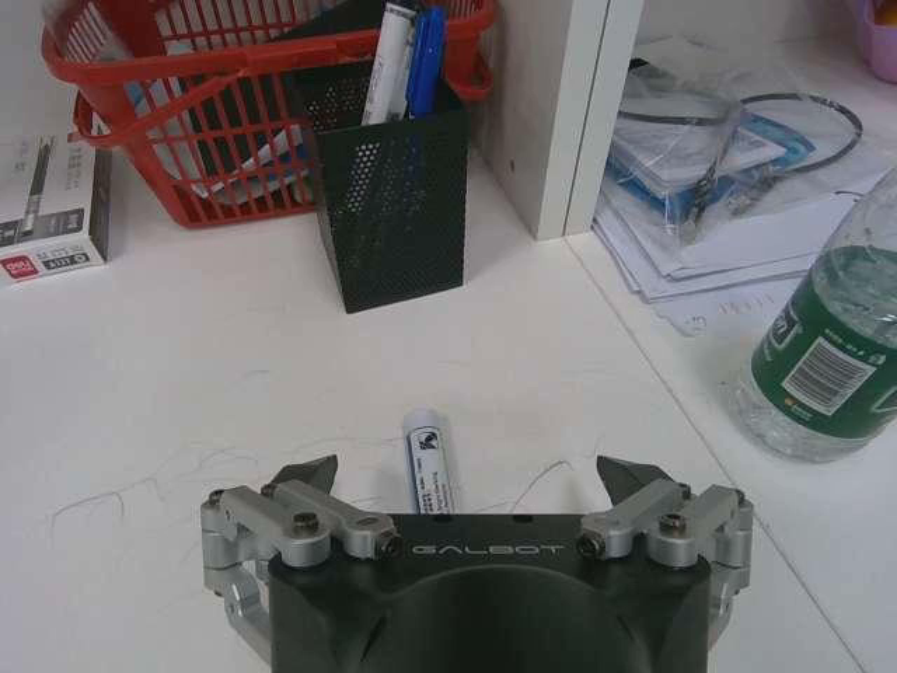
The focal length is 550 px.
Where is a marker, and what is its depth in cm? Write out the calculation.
Position in the image: (428, 468)
Edge pixels: (408, 464), (447, 460)
Apparent size = sqrt((447 - 408)^2 + (464 - 460)^2) = 39 px
Actual size: about 1.7 cm
Depth = focal length * actual size / apparent size = 550 * 1.7 / 39 = 24.0 cm
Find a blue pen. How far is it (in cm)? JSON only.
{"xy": [425, 56], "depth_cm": 26.6}
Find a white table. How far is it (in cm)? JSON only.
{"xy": [167, 408], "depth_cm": 27.1}
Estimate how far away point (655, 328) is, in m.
0.30
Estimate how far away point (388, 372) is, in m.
0.29
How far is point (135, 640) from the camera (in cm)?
20.3
